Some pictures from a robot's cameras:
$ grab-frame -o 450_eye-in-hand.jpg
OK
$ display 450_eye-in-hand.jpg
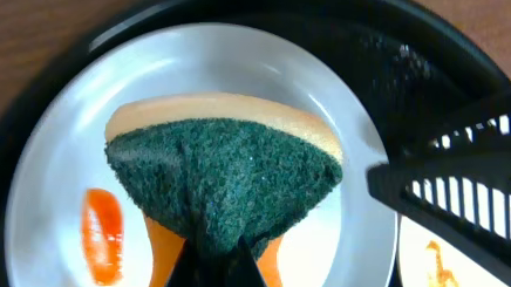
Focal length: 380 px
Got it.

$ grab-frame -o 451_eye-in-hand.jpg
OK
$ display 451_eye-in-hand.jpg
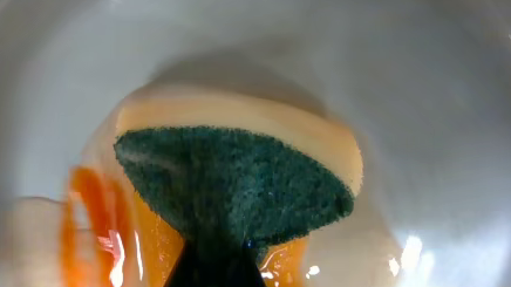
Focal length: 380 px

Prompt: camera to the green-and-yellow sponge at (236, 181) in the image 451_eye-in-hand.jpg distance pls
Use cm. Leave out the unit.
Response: 10.0

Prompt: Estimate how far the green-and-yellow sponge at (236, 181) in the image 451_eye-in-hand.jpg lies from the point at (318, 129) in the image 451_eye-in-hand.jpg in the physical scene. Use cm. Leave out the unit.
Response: 2.9

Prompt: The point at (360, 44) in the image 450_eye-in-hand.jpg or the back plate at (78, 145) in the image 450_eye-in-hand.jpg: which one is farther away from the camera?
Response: point at (360, 44) in the image 450_eye-in-hand.jpg

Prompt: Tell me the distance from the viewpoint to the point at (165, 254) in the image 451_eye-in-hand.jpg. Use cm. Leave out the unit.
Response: 10.1

